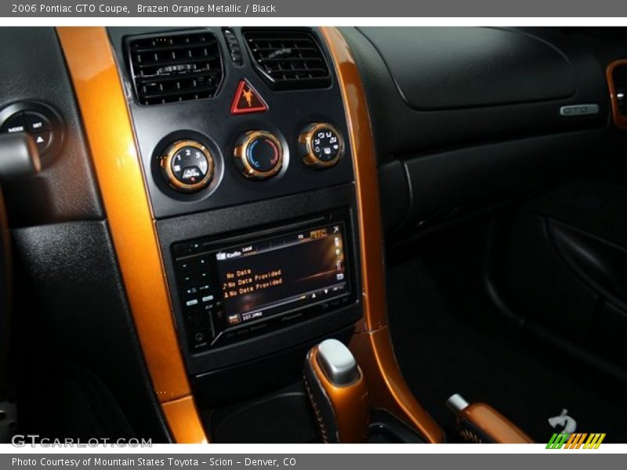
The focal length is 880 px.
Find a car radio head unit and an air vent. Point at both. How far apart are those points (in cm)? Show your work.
Car radio head unit: at (262, 282), depth ≈ 89.9 cm
Air vent: at (175, 66), depth ≈ 83.6 cm
Difference across the image ≈ 22.3 cm
Depth difference = 89.9 - 83.6 = 6.3 cm
Distance = √(difference across the image² + depth difference²) = √(22.3² + 6.3²) = 23.2 cm
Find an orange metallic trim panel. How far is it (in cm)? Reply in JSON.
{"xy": [371, 256], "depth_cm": 96.4}
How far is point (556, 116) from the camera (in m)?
1.223
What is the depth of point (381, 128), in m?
0.999
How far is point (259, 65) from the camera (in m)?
0.878
